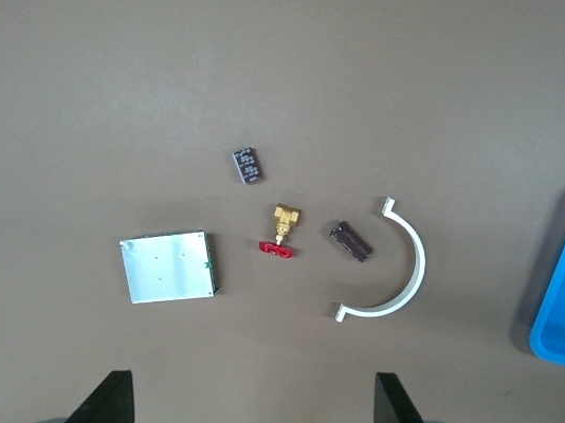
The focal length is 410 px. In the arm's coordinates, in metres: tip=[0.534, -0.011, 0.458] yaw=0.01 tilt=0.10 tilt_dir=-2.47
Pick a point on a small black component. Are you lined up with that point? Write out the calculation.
Small black component: at (343, 233)
Spot straight below the gripper: (296, 236)
Error right in the picture ~ 0.069 m
Error up in the picture ~ 0.007 m
Picture right, in the arm's axes = (cos(yaw), sin(yaw)) = (cos(0.01), sin(0.01)) = (1.000, 0.010)
Picture up, in the arm's axes = (-sin(yaw), cos(yaw)) = (-0.010, 1.000)
Move = error right * picture right + error up * picture up = 0.069 * (1.000, 0.010) + 0.007 * (-0.010, 1.000) = (0.069, 0.008) m
New position = tip + move = (0.534, -0.011) + (0.069, 0.008) = (0.603, -0.003) m
Length of the move = sqrt(0.069**2 + 0.008**2) = 0.069 m
Lined up (within 0.02 m)? 0.069 >= 0.02, so no
